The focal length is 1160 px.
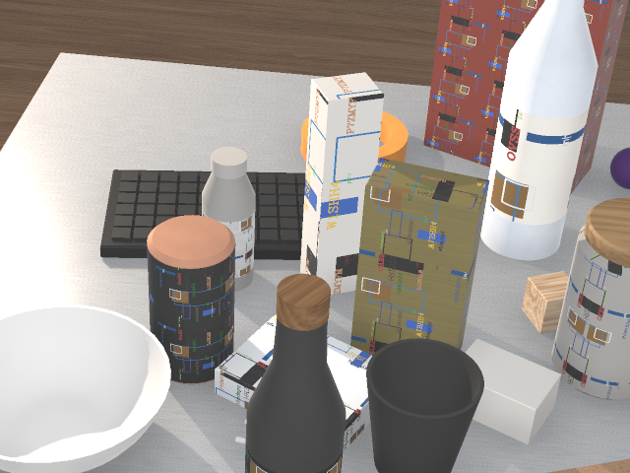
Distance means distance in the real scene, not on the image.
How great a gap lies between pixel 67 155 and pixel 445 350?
51.3 cm

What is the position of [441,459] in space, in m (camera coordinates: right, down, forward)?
(0.089, 0.156, 0.817)

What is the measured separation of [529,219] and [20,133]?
534 millimetres

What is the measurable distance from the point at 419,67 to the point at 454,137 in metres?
2.033

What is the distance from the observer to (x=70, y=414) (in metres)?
0.877

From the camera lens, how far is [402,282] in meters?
0.902

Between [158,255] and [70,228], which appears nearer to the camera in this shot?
[158,255]

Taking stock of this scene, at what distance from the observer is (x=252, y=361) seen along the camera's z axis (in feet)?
2.964

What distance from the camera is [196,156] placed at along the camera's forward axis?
119.6 cm

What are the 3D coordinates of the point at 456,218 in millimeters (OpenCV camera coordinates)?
(104, -13, 855)

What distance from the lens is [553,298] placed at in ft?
3.198

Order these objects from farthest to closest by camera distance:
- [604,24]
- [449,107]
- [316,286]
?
[449,107], [604,24], [316,286]

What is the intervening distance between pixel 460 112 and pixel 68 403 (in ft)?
1.711

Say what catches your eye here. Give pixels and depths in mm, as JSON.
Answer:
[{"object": "bowl", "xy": [76, 387], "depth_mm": 899}]

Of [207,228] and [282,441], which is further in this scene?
[207,228]

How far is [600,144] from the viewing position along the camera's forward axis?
4.133 feet

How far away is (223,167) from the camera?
3.117ft

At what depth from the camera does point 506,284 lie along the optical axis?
1.046 metres
